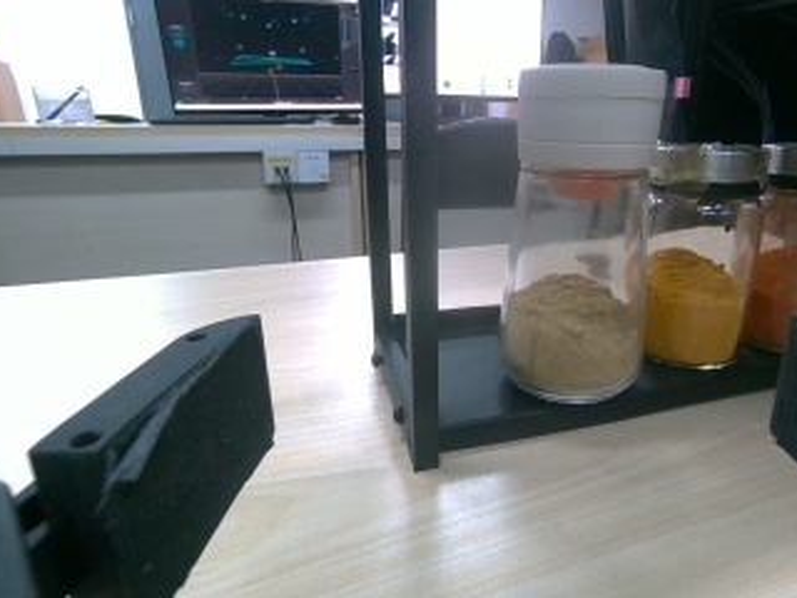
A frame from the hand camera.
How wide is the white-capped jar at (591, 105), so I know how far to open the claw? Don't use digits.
Sixty-two millimetres.

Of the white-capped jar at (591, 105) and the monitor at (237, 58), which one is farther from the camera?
The monitor.

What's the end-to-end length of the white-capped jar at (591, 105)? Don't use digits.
One hundred fifty-one millimetres.

